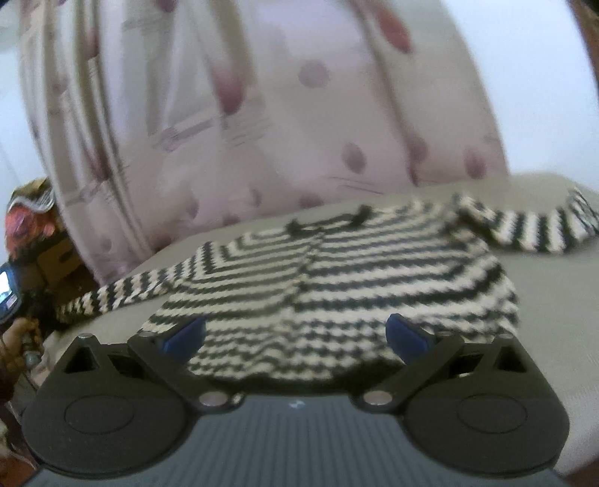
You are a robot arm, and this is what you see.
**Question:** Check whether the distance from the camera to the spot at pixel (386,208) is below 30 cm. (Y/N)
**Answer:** N.

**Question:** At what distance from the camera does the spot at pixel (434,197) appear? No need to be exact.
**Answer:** 53 cm.

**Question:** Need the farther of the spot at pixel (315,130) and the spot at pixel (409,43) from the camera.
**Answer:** The spot at pixel (315,130).

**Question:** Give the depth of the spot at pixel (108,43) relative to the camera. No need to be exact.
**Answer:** 60 cm.

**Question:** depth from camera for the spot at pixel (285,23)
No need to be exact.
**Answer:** 53 cm.

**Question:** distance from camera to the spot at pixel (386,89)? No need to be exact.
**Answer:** 56 cm.

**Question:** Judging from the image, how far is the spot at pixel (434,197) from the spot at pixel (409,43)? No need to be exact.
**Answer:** 36 cm.

